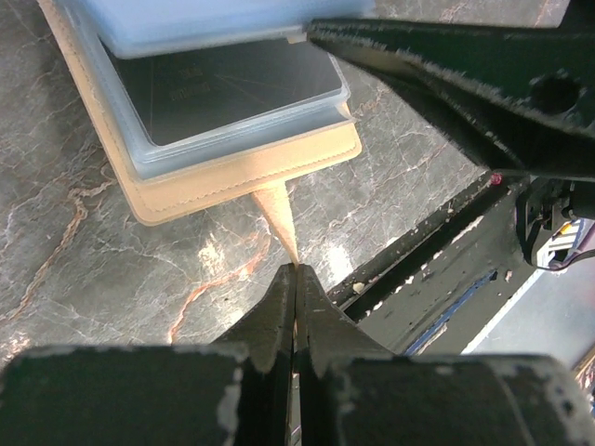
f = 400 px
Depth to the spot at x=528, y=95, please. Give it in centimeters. It's 8.2 cm away.
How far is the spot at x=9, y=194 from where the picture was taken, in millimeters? Roughly 136 mm from the viewpoint.
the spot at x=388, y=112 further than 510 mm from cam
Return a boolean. False
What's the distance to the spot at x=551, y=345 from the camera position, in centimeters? About 50.1 cm from the camera.
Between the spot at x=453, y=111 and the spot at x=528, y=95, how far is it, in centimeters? I'd say 4.4 cm.
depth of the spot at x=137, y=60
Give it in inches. I'd say 5.0 in.
